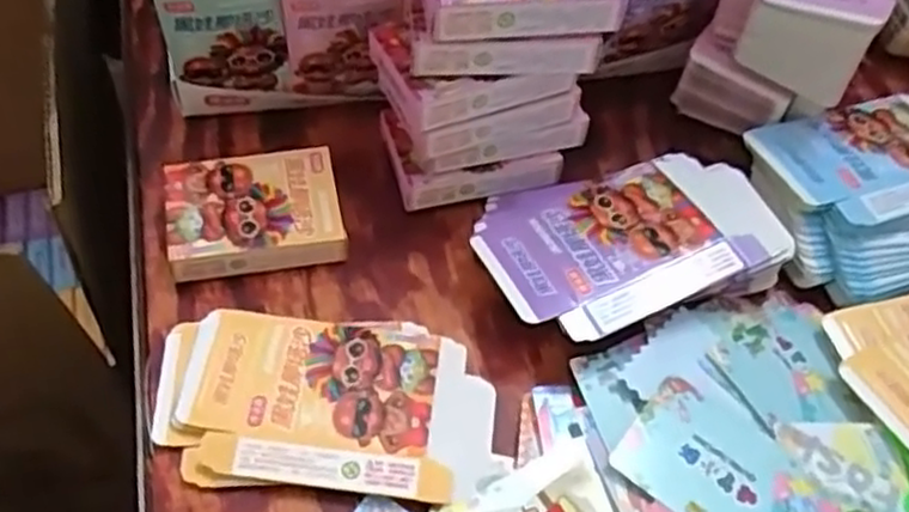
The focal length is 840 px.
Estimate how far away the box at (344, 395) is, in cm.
40.6
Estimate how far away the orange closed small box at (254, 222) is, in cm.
46.1
